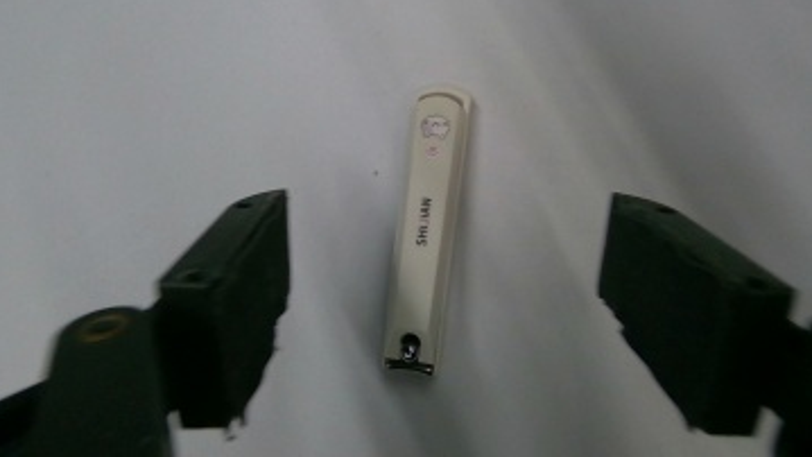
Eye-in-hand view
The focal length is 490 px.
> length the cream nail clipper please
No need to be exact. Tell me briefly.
Best guess, 0.07 m.
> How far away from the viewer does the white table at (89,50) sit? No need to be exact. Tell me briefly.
About 0.15 m.
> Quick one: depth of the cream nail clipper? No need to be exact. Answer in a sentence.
It's roughly 0.11 m from the lens.
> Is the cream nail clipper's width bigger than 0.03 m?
no
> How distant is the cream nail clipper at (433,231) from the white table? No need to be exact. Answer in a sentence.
I'd say 0.12 m.
